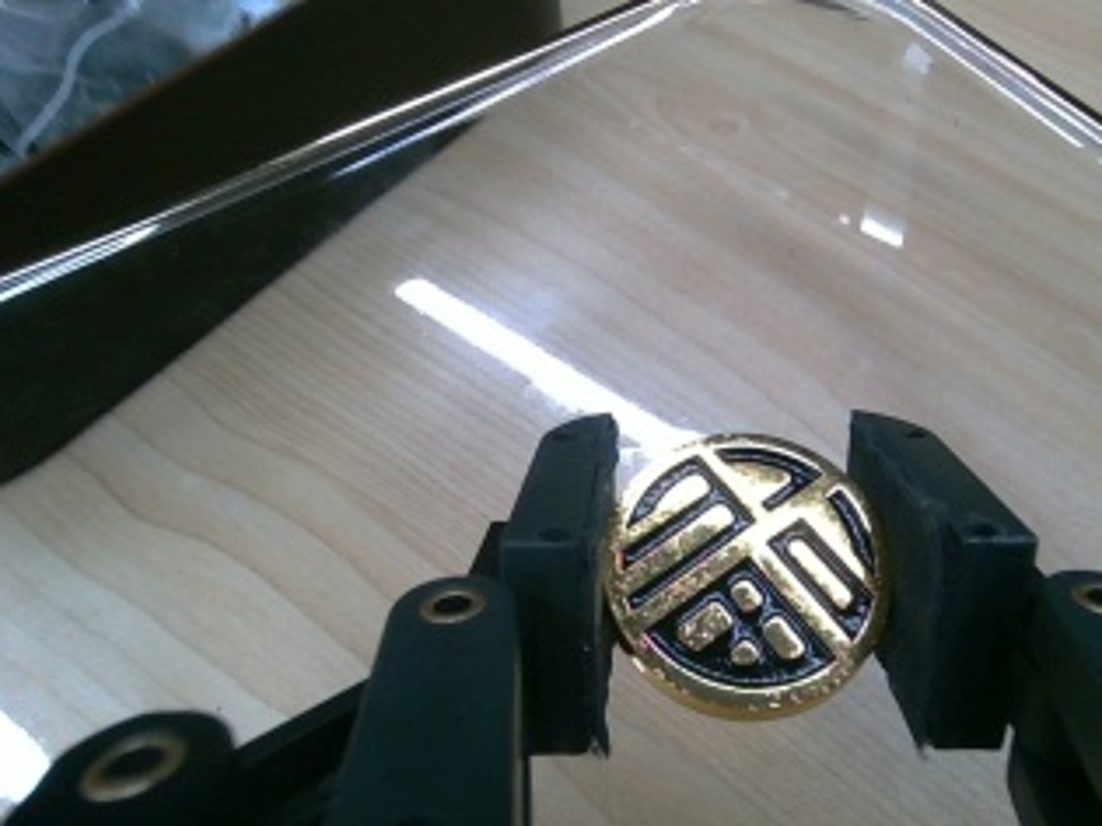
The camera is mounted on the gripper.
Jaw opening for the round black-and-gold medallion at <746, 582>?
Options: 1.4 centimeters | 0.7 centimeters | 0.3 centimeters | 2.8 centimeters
2.8 centimeters
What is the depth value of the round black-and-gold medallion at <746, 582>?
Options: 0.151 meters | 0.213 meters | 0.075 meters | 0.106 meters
0.075 meters
